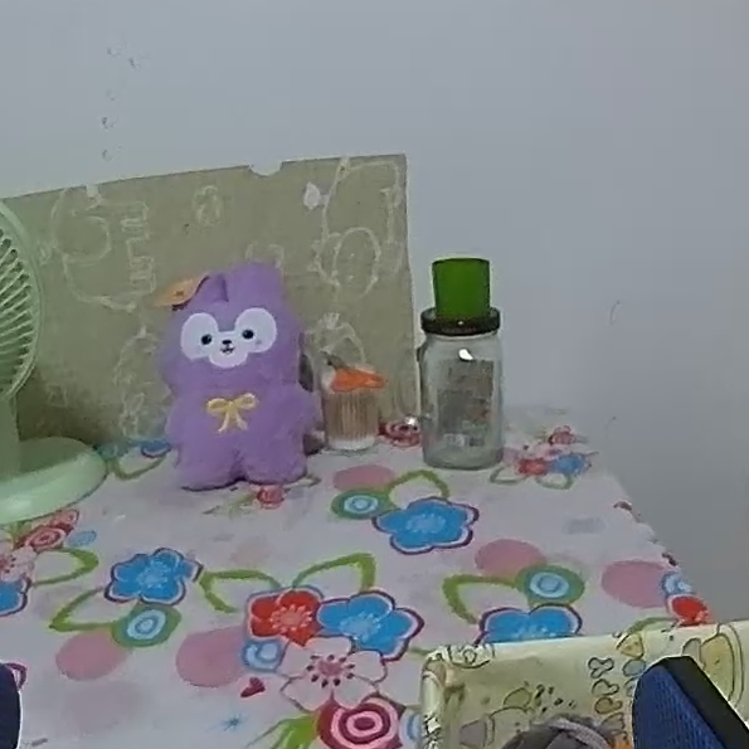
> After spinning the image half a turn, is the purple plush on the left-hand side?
no
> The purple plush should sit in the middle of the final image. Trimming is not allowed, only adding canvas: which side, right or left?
left
